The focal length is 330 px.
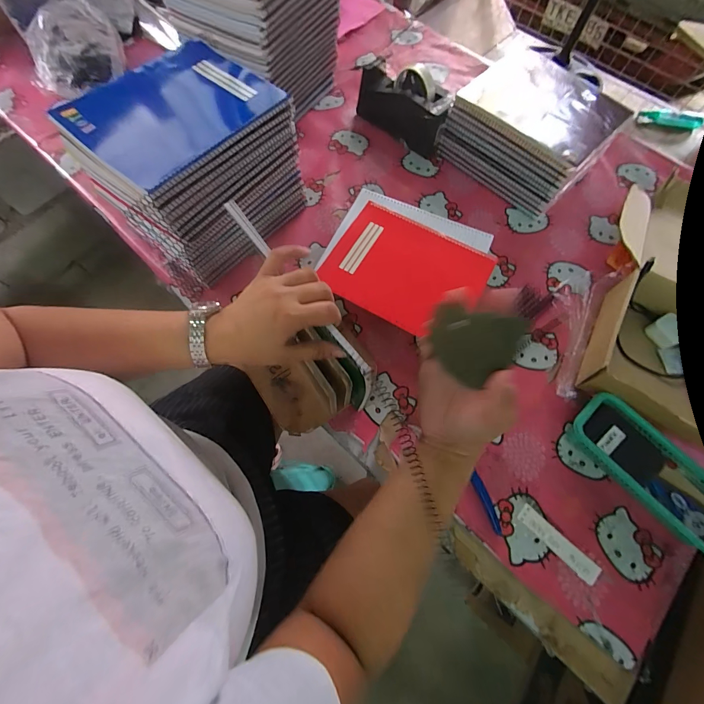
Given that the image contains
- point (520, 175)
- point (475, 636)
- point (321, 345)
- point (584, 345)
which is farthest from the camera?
point (475, 636)

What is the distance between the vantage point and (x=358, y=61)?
2.568ft

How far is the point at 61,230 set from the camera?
1.130 m

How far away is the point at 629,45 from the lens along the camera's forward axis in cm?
122.8

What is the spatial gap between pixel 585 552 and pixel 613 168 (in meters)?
0.718

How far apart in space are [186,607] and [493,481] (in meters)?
0.404

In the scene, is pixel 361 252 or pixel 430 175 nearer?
pixel 361 252

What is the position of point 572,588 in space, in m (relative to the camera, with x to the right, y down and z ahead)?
(0.277, 0.296, 0.417)

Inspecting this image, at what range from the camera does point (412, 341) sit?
21.25 inches

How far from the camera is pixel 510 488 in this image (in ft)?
1.514

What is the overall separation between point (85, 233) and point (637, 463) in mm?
1610

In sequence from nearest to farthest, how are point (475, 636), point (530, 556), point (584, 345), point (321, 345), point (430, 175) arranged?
1. point (321, 345)
2. point (530, 556)
3. point (584, 345)
4. point (430, 175)
5. point (475, 636)

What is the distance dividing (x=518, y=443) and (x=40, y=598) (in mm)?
508

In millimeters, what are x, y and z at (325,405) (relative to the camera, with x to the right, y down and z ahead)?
(-40, 78, 488)

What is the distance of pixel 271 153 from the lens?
1.657 ft

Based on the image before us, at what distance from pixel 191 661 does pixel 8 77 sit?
116.4cm

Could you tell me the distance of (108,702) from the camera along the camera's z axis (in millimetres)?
134

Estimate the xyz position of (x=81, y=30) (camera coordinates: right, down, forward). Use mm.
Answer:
(-549, -653, 675)

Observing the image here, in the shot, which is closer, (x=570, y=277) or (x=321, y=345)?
(x=321, y=345)

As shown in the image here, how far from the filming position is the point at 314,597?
0.989 ft

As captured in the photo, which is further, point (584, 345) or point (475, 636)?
point (475, 636)

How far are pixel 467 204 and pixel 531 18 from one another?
4.611 ft

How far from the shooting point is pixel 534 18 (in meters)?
1.374
